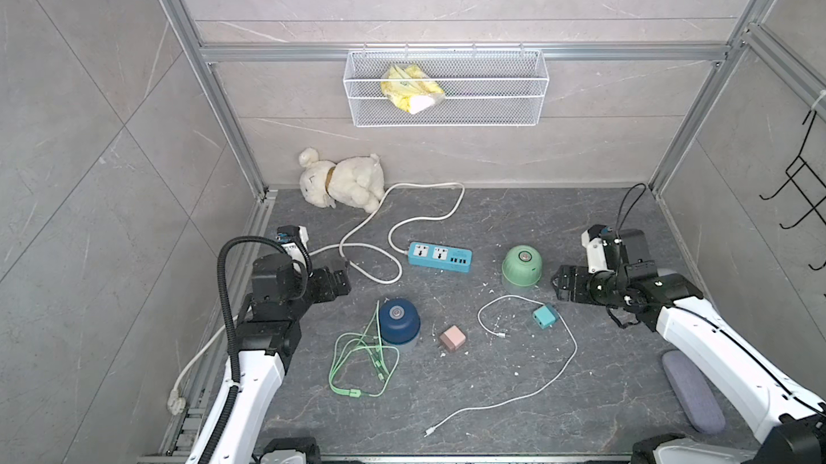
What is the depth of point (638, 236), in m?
0.645
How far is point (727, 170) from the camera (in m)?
0.996
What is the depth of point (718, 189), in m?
1.012
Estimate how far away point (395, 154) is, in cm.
118.3
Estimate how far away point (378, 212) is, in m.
1.178
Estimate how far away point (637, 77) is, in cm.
100.7
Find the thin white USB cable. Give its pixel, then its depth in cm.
(567, 327), 94.5 cm
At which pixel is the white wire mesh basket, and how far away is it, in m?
(504, 83), 0.929 m
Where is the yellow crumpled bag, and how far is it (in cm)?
(410, 87), 86.5 cm
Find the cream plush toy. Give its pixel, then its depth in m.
(362, 177), 1.112 m
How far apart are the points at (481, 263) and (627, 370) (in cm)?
40.0
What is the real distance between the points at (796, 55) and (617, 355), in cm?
68.5
